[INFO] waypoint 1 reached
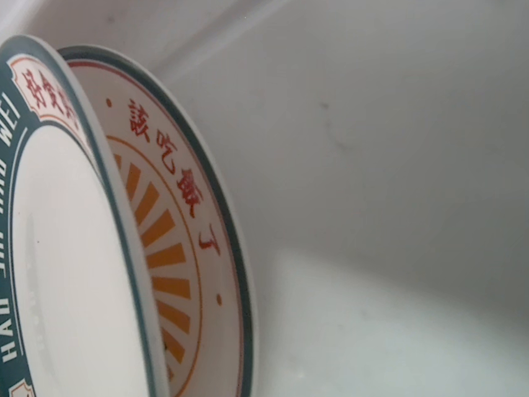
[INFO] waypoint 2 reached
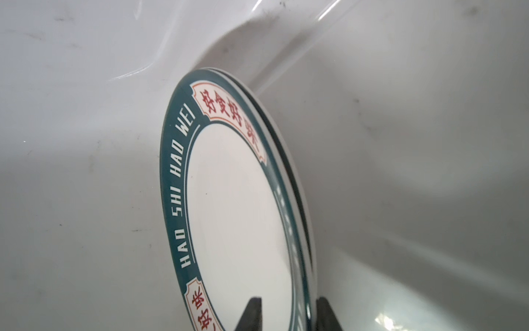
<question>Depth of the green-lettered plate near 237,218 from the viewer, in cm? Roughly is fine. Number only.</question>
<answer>15</answer>
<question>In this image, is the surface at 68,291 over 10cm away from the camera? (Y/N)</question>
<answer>Y</answer>
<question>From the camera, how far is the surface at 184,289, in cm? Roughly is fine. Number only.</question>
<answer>21</answer>
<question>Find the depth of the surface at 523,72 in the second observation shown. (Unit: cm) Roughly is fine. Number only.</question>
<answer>6</answer>
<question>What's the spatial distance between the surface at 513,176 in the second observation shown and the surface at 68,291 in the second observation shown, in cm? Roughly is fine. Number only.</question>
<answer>28</answer>
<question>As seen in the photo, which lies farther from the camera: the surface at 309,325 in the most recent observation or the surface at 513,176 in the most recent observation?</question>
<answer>surface at 309,325 in the most recent observation</answer>
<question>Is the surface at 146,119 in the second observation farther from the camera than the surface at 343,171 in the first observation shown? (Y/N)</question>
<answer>Y</answer>
